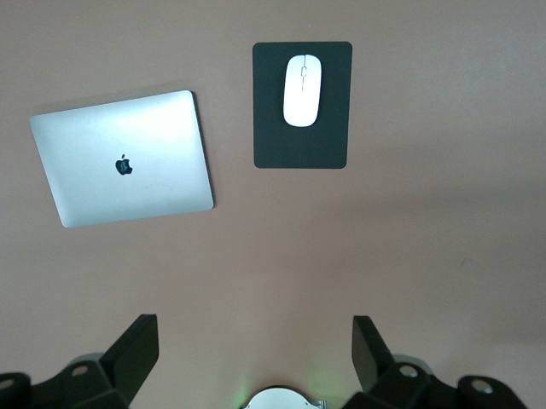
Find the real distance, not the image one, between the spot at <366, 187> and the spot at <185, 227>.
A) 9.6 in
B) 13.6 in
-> B
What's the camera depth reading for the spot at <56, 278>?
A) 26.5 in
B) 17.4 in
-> A
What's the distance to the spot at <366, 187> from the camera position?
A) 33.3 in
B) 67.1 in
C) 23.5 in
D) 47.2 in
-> C
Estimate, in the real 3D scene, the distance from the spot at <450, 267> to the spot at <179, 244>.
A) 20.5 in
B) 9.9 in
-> A
